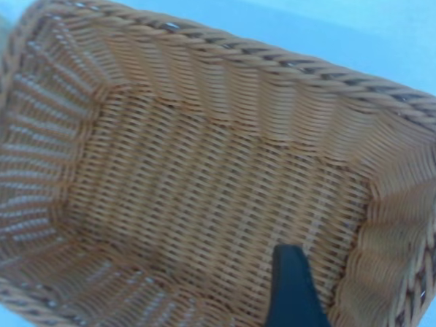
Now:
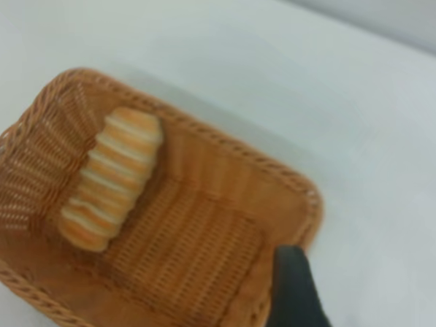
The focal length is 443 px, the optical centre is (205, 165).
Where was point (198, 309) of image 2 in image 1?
hidden
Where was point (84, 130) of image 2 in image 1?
[88, 79]
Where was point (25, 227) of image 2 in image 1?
[45, 220]
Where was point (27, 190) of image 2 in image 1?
[33, 176]
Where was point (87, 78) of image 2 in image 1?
[64, 6]
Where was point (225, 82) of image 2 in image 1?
out of view
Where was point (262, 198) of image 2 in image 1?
[359, 137]
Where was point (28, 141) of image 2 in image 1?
[10, 113]
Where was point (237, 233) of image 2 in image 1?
[325, 188]
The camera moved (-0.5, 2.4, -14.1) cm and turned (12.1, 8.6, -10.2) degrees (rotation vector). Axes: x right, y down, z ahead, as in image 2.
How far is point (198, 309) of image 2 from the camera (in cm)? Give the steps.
In image 1: hidden, so can't triangulate
Depth by eye: about 43.3 cm
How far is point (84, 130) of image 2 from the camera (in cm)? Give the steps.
In image 1: (88, 79)
Lens distortion: small
Corrected for the turn = (88, 79) rotated by (-12.1, -8.6, 10.2) degrees = (27, 146)
Shift in x = 27 - 84 = -57 px
Pixels from centre = 27 - 205 = -178 px
Depth = (focal length * move right - pixels from centre * move ahead) / shift = (443 * (-0.5) - (-178) * (-14.1)) / (-57) = (-221.5 - 2509.8) / (-57) = -2731.3 / (-57) = 47.9 cm
